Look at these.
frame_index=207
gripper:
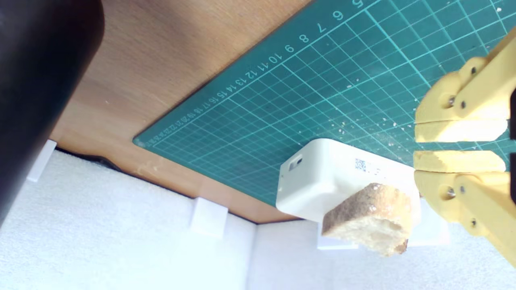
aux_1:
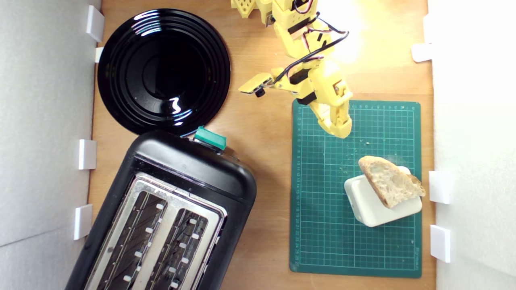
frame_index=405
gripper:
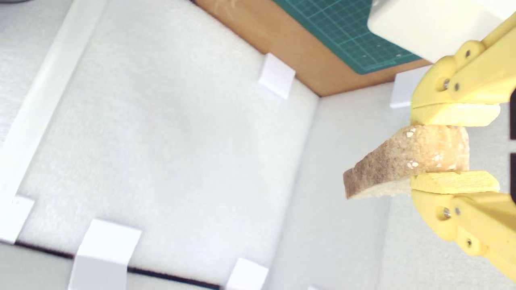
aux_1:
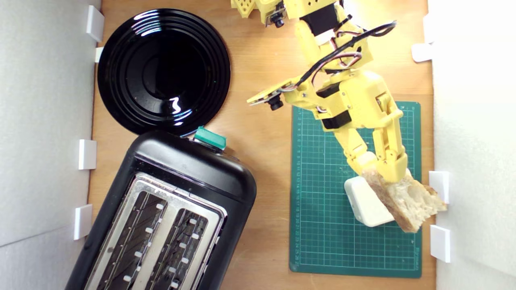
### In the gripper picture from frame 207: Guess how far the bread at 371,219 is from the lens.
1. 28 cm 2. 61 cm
1. 28 cm

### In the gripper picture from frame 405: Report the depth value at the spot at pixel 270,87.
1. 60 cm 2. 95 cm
1. 60 cm

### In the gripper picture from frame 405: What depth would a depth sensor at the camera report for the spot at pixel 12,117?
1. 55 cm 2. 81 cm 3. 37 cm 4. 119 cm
3. 37 cm

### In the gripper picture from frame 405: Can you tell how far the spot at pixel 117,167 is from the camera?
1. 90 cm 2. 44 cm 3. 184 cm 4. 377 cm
2. 44 cm

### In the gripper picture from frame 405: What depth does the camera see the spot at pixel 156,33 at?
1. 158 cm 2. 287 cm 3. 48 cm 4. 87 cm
3. 48 cm

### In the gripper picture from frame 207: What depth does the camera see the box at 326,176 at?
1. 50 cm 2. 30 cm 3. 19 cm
2. 30 cm

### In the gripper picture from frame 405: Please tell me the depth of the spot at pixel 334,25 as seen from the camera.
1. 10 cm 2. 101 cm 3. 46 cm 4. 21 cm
3. 46 cm

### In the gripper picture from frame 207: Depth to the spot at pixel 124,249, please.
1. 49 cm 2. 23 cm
1. 49 cm

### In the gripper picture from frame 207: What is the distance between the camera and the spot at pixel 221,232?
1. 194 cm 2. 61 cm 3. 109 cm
2. 61 cm

